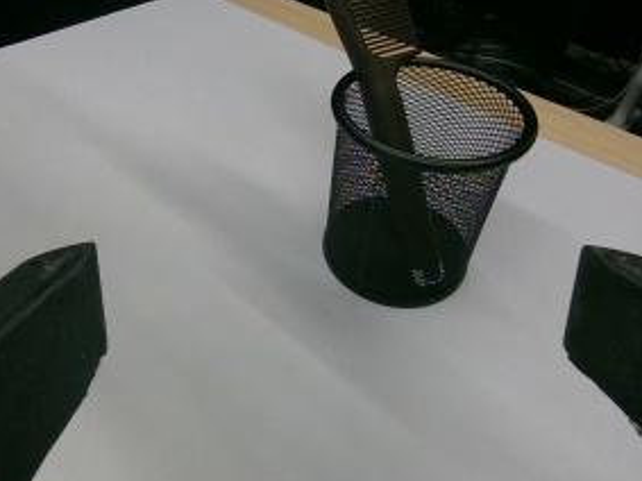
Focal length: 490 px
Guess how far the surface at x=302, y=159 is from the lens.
It's 13.7 inches away.
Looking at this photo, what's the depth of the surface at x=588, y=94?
Close to 66.4 inches.
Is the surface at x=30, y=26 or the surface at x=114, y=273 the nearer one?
Going with the surface at x=114, y=273.
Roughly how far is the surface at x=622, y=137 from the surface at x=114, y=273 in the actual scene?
Straight line: 16.6 inches.
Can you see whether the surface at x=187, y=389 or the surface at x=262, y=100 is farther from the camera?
The surface at x=262, y=100 is the more distant one.
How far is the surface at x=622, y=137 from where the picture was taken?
About 17.1 inches.
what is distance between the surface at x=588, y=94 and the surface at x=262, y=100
I'd say 64.5 inches.
